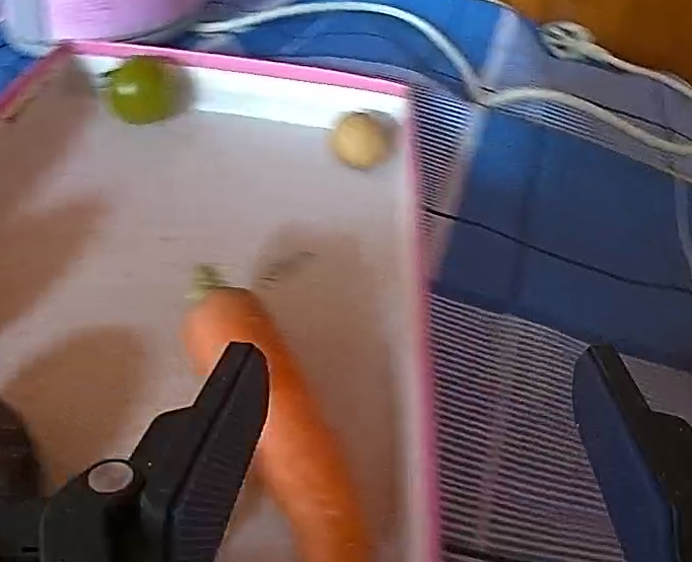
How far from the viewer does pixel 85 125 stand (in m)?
0.283

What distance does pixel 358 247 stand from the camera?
25.0cm

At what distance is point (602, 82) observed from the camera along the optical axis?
15.68 inches

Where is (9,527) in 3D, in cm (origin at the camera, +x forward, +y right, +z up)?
(7.5, -4.8, -3.6)

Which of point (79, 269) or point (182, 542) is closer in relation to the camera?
point (182, 542)

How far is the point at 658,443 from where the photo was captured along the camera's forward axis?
82mm

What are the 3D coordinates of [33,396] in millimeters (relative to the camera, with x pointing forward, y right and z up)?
(178, -99, -39)

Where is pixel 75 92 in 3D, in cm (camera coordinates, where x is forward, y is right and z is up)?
(29.2, -14.3, 9.2)

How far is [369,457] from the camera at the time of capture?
7.23 inches

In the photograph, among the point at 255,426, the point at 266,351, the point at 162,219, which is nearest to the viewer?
the point at 255,426

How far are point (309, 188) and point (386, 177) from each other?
3.7 centimetres

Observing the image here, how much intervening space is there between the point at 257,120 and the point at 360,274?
4.44 inches

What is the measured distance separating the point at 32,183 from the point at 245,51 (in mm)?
174

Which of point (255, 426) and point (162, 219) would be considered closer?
point (255, 426)

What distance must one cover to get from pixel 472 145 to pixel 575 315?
11.4cm

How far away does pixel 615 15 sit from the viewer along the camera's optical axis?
44.4cm

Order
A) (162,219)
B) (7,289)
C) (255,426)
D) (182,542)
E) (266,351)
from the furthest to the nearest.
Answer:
(162,219), (7,289), (266,351), (255,426), (182,542)

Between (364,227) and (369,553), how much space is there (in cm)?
14.4

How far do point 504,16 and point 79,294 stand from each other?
370mm

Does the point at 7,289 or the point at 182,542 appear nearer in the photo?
the point at 182,542

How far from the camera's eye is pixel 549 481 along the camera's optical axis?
189 mm

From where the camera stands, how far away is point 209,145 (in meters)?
0.286

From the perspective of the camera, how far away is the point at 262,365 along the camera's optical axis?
11.6cm
